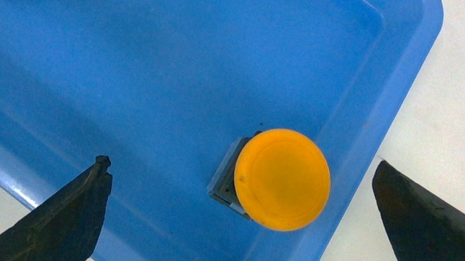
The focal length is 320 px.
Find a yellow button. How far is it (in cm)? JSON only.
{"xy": [281, 179], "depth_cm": 11.8}
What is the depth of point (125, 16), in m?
0.20
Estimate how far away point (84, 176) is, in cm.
8.8
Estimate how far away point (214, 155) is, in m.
0.19
